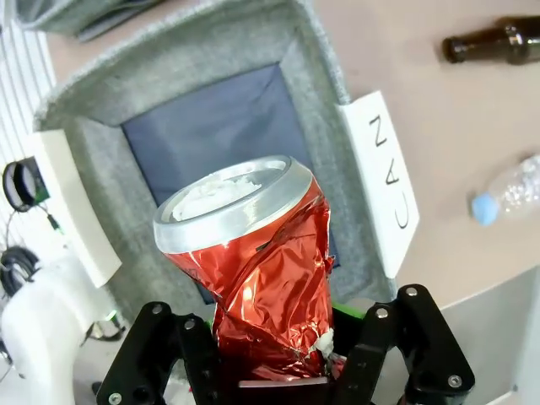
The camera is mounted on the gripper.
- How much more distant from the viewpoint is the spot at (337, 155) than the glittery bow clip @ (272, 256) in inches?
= glittery bow clip not visible
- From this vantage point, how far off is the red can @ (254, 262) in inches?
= 3.7
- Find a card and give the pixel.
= (384, 180)
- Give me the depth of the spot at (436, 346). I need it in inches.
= 3.2
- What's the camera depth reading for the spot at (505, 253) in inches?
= 12.5
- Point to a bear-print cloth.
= not found
